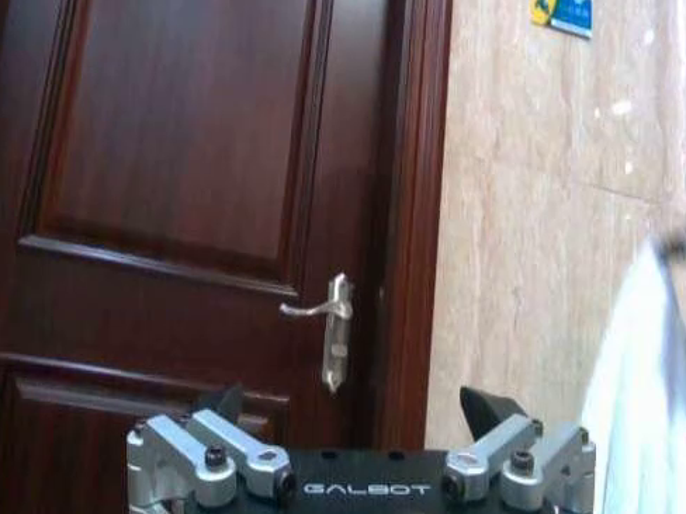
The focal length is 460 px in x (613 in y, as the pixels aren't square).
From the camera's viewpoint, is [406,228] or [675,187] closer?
[406,228]

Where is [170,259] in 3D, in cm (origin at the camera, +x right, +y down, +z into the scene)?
(-27.6, 0.3, 72.7)

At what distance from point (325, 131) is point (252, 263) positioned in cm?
21.7

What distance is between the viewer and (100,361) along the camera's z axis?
27.11 inches

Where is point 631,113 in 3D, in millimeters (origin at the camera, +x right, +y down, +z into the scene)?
(524, -196, 833)

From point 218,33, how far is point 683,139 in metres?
0.857

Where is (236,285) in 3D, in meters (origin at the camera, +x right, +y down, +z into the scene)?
(-0.172, 0.036, 0.743)

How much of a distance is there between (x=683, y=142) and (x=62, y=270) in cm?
108.7

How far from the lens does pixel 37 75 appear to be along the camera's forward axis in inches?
27.93

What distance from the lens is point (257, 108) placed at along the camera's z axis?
0.783m

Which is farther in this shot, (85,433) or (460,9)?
(460,9)

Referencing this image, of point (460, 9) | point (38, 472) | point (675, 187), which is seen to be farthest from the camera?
point (675, 187)

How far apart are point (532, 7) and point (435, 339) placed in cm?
48.1

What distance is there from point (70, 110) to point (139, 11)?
0.168 m

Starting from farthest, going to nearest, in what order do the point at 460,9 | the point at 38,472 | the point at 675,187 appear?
the point at 675,187 > the point at 460,9 > the point at 38,472

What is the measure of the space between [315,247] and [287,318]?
10.1 centimetres

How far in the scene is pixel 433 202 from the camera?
2.323ft

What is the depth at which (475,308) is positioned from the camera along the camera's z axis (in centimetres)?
72.5

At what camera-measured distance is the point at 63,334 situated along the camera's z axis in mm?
682

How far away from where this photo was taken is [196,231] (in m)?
0.740

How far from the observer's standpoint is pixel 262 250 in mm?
760

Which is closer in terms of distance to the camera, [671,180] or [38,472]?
[38,472]

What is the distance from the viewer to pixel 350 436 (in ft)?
2.471
